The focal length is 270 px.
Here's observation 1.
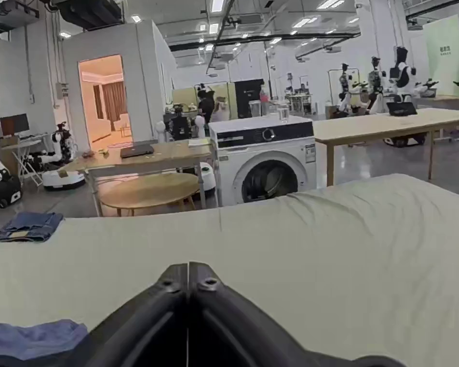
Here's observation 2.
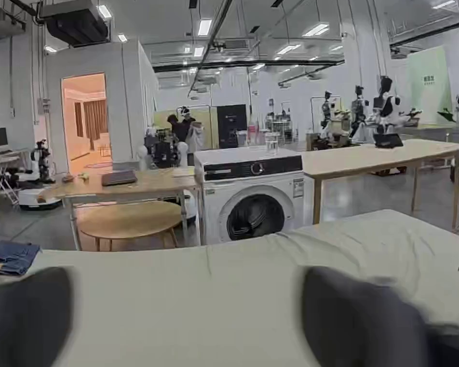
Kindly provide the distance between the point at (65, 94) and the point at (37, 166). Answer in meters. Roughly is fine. 3.5 metres
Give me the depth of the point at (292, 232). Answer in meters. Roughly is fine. 1.2 metres
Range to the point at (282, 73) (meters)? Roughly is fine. 7.9 metres
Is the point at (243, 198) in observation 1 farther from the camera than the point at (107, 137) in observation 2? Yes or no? no
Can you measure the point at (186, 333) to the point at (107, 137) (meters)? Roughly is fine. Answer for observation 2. 6.1 metres
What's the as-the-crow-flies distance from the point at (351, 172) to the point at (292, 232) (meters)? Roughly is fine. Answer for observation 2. 0.7 metres
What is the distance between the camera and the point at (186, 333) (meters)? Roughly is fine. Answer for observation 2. 0.6 metres
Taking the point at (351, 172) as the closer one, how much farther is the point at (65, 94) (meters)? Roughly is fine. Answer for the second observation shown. 4.0 metres
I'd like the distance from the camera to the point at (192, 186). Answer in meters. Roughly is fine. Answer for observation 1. 2.0 metres
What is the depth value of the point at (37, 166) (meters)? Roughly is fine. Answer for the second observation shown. 3.0 metres
